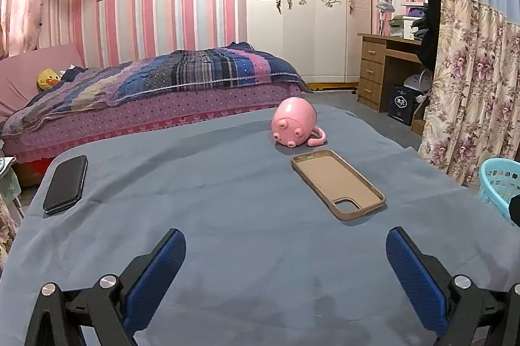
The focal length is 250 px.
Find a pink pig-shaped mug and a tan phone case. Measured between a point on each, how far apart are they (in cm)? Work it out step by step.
Pink pig-shaped mug: pixel (296, 128), depth ≈ 41.7 cm
Tan phone case: pixel (337, 184), depth ≈ 33.7 cm
Offset in the image plane ≈ 10.5 cm
Depth offset = 41.7 - 33.7 = 8.0 cm
Distance = sqrt(offset in the image plane^2 + depth offset^2) = sqrt(10.5^2 + 8.0^2) = 13.2 cm
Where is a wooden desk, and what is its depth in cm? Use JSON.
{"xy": [384, 68], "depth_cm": 200.7}
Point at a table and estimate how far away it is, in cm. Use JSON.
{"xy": [244, 247], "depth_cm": 24.4}
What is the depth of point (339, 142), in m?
0.453
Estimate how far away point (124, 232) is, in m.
0.247
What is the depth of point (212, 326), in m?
0.164
